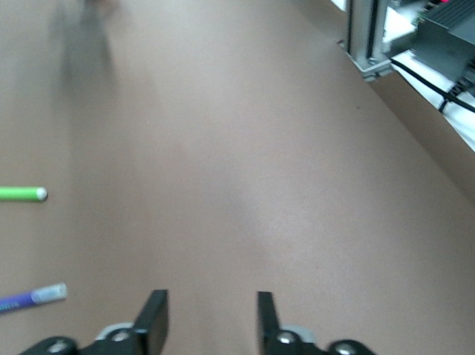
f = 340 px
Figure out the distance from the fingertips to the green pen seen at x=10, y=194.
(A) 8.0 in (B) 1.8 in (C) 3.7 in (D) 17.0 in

(D)

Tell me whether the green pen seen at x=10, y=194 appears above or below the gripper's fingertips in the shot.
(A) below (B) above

(B)

